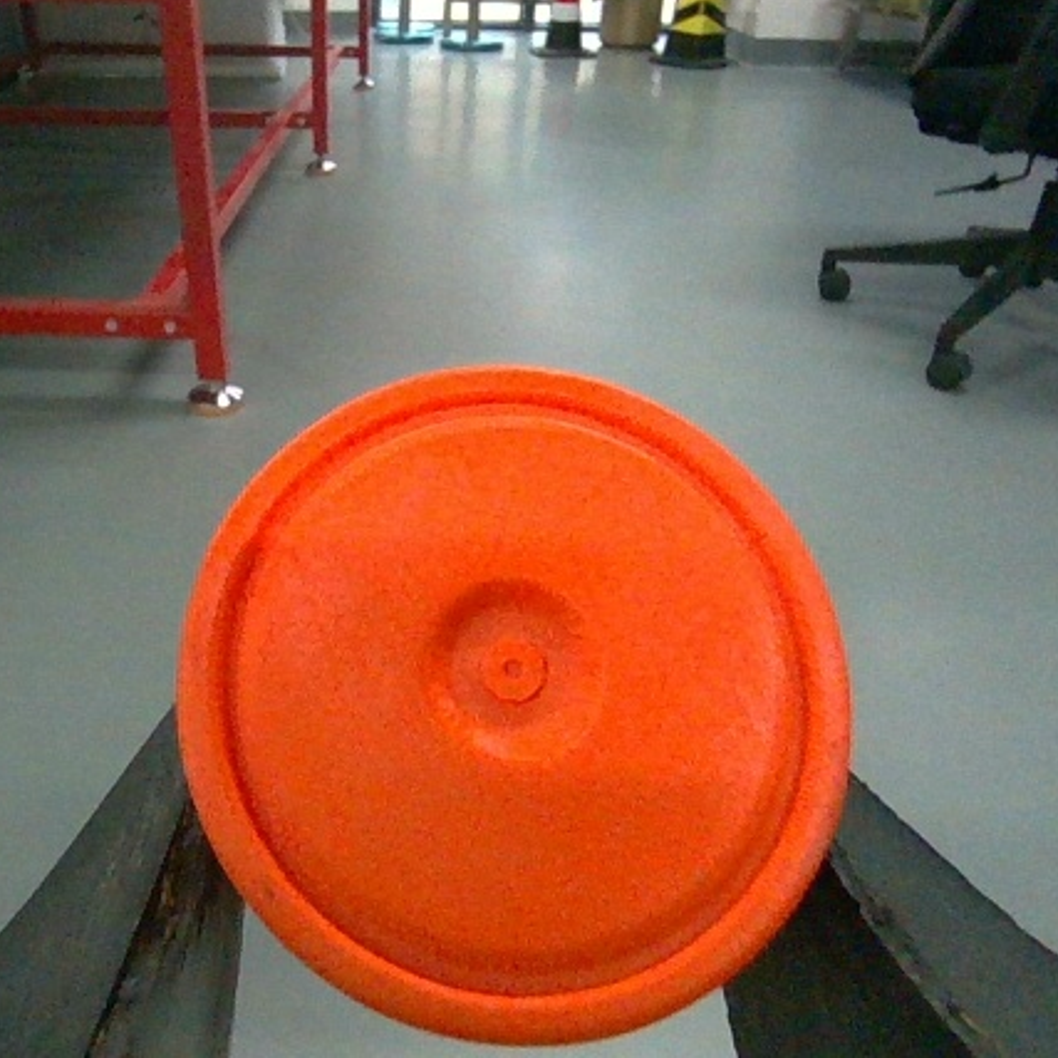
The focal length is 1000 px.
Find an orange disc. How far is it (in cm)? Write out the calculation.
Position in the image: (516, 675)
Opposite edges: (179, 706), (848, 706)
Size in the image = 848 - 179 = 669 px
Real size: about 4.5 cm
Distance from the camera = focal length * real size / size in the image = 1000 * 4.5 / 669 = 6.7 cm
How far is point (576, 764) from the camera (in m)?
0.07
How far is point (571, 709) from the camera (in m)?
0.07
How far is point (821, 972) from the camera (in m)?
0.07
